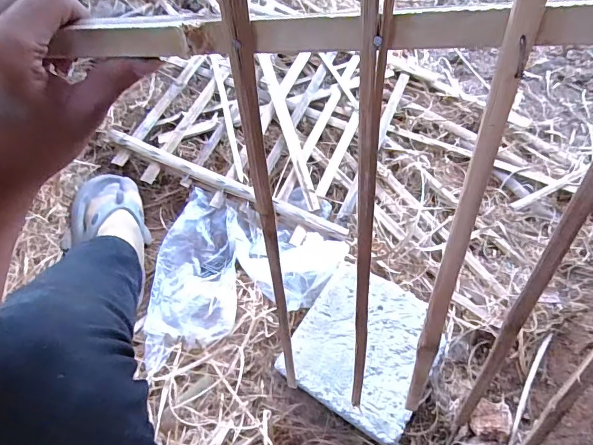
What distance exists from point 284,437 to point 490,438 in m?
0.294

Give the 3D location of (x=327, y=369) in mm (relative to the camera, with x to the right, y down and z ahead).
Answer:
(46, 215, 597)

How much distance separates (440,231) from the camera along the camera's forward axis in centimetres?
75.0

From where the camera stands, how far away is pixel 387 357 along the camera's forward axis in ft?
1.974

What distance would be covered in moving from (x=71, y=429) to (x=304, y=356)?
38.5 centimetres

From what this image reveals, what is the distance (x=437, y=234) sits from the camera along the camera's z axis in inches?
29.30

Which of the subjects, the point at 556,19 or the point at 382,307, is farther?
the point at 382,307

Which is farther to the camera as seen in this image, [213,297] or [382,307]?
[213,297]

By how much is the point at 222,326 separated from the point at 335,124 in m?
0.458

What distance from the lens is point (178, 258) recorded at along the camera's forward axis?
0.753 metres

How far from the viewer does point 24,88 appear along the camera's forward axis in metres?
0.210

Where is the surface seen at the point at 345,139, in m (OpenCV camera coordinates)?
(0.099, -0.168, 0.826)

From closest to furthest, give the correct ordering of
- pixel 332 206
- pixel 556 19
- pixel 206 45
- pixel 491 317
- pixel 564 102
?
pixel 556 19
pixel 206 45
pixel 491 317
pixel 332 206
pixel 564 102

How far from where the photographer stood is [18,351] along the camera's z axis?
0.257m

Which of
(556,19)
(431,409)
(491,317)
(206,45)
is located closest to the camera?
(556,19)

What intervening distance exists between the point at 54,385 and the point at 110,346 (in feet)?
0.179

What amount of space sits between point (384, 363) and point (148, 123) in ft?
2.145

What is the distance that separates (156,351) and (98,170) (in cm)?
40.9

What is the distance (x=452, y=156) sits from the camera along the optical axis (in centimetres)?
85.1

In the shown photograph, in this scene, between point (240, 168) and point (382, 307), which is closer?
point (382, 307)

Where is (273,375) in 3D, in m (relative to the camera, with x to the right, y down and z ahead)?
(-0.038, 0.246, 0.660)

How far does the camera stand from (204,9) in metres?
1.040

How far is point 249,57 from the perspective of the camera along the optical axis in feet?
0.684
